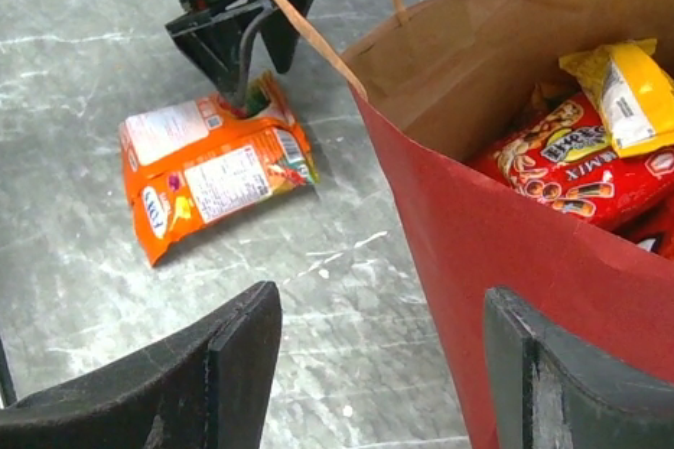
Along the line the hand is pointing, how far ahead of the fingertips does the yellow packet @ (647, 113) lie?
17.6 cm
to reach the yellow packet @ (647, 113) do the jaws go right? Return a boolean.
true
